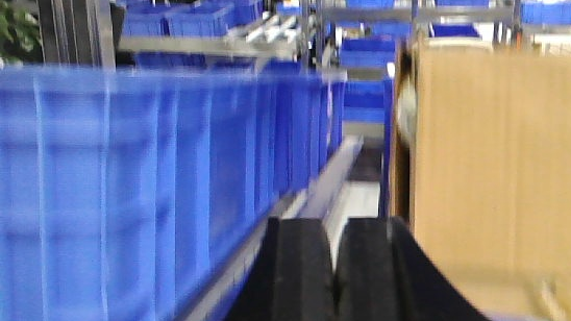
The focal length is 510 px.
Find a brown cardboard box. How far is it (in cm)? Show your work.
Location: (538, 173)
Opposite edges: (535, 281), (546, 57)
Size in the image = sqrt((546 - 535)**2 + (281 - 57)**2) = 224 px
Physical size ~ 14.9 cm
Depth = focal length * physical size / size in the image = 510 * 14.9 / 224 = 33.9 cm
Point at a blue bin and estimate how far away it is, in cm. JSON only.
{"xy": [77, 127], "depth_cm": 26.9}
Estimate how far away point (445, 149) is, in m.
0.354
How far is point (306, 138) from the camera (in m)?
0.701
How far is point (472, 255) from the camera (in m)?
0.356
